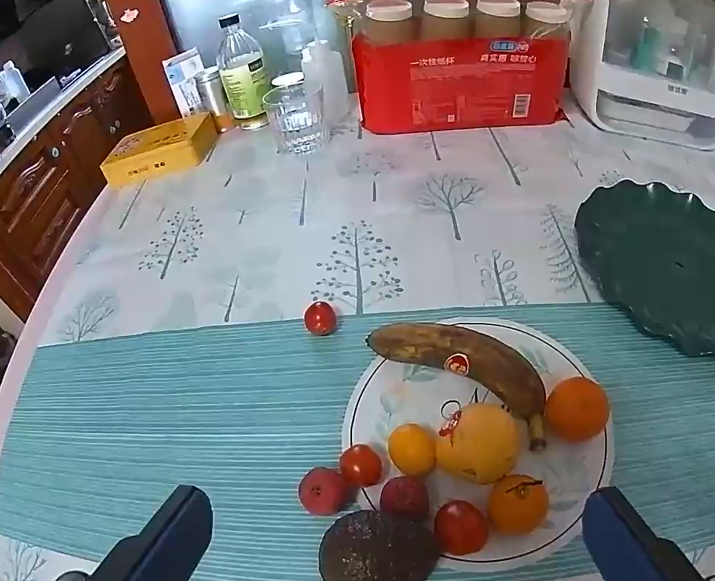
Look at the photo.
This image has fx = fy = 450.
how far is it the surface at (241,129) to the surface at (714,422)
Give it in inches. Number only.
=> 29.6
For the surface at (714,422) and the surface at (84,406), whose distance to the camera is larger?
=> surface at (84,406)
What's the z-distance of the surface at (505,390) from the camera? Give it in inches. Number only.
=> 11.7
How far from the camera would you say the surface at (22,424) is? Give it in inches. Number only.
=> 14.6
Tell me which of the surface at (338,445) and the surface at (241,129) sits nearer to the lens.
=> surface at (338,445)
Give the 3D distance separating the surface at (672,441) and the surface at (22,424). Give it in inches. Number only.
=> 24.7
